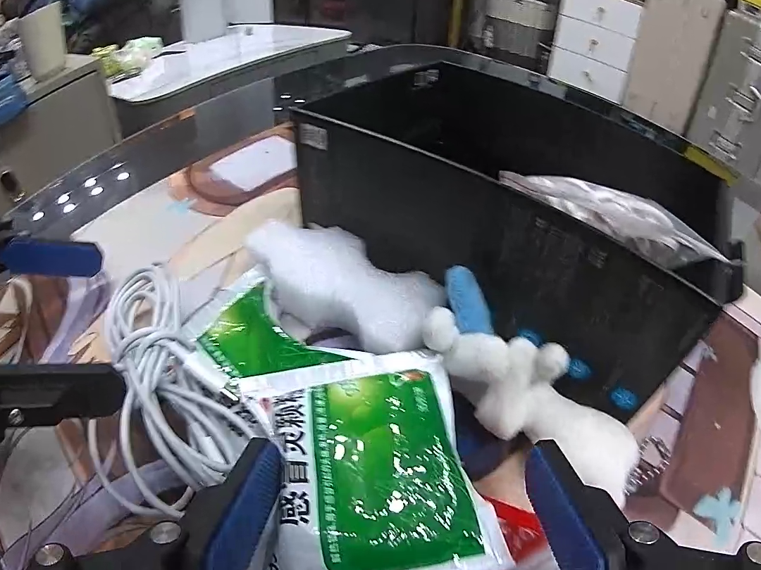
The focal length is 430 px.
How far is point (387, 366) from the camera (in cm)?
14.2
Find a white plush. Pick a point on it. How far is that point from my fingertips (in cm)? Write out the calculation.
Where the fingertips would meet: at (406, 458), depth ≈ 12.9 cm
White plush: at (325, 279), depth ≈ 16.9 cm
Ahead = object depth - fingertip depth = 16.9 - 12.9 = 4.0 cm
Right of the fingertips ≈ -3.2 cm
Down from the fingertips ≈ -6.0 cm
Total distance = √(ahead² + right² + down²) = √(4.0² + (-3.2)² + (-6.0)²) = 7.9 cm
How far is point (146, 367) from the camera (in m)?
0.13
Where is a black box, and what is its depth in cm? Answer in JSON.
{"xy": [399, 161], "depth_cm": 14.3}
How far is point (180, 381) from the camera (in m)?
0.14
